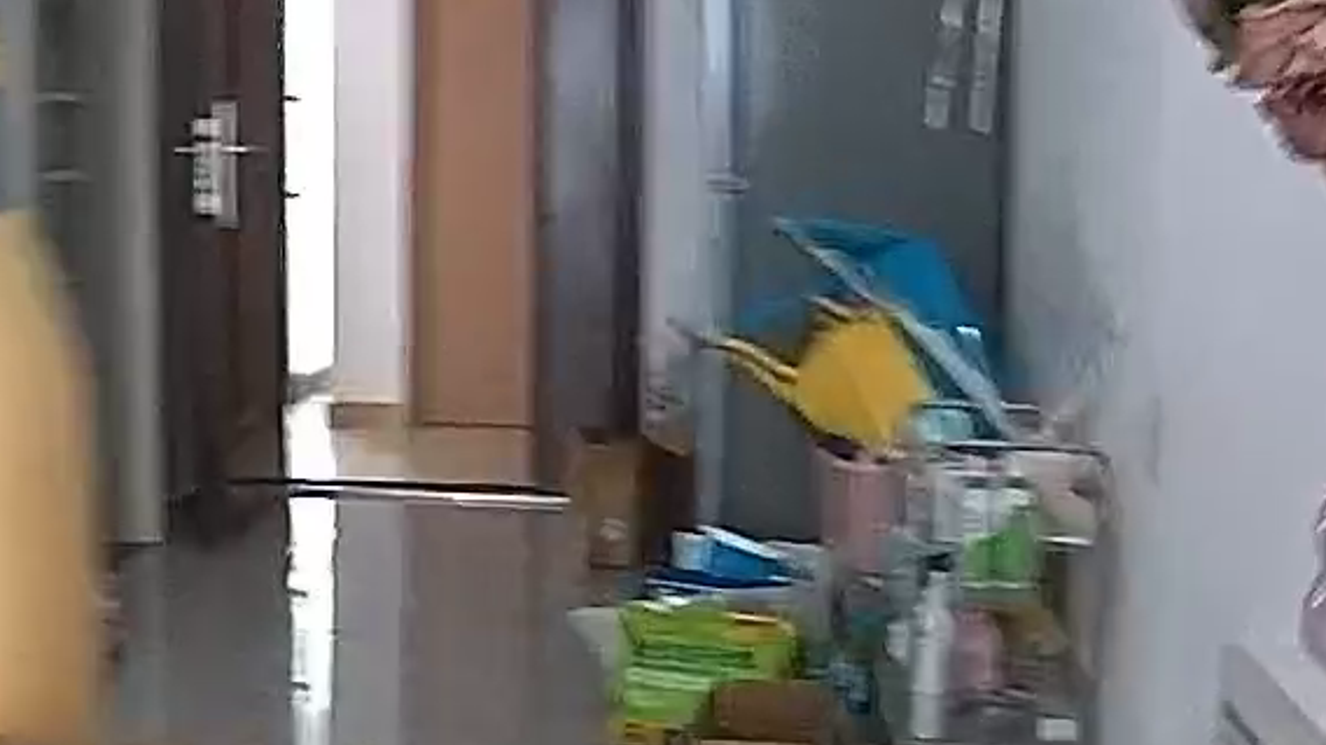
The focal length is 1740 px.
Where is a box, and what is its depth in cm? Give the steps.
Position in the image: (762, 739)
Endpoints: (682, 737), (834, 737)
Span in pixels = 834 − 682 = 152 px
Real span ≈ 20.6 cm
Depth = focal length × real span / span in pixels = 1740 × 20.6 / 152 = 235.8 cm
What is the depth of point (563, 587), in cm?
407.8
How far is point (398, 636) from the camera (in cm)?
370.4
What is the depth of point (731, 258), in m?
3.049
